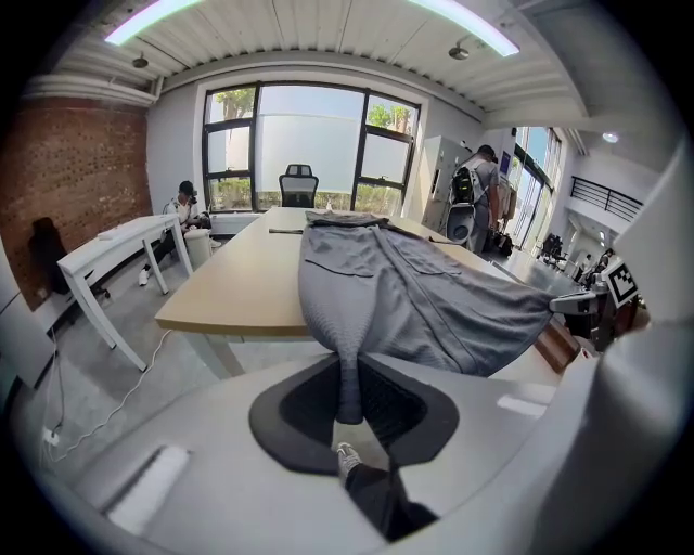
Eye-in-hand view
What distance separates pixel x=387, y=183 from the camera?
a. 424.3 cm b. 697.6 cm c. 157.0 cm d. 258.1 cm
d
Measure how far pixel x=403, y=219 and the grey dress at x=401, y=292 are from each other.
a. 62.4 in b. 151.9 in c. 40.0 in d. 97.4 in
c
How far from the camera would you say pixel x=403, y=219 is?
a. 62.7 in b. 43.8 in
b
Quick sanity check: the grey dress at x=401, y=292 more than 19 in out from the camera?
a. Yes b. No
b
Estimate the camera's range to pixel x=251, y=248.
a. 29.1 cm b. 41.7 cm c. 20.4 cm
b
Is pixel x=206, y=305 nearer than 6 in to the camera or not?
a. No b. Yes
a
